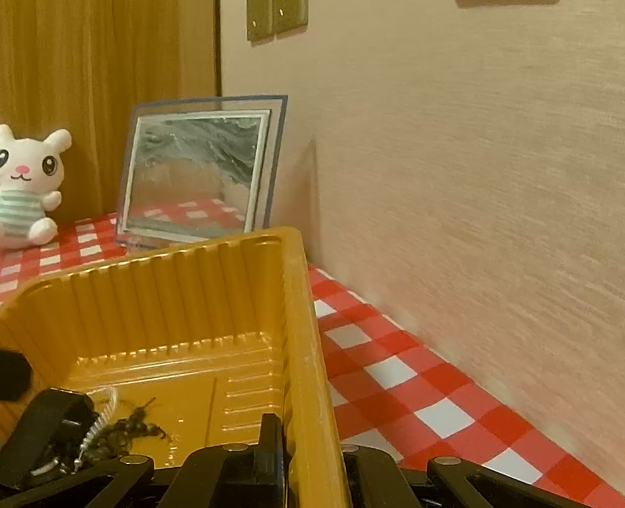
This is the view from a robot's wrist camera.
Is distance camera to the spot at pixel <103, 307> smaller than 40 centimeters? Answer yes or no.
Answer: yes
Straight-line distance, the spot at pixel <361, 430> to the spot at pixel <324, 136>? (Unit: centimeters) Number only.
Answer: 29.0
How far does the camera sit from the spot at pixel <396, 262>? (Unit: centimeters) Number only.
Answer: 36.4
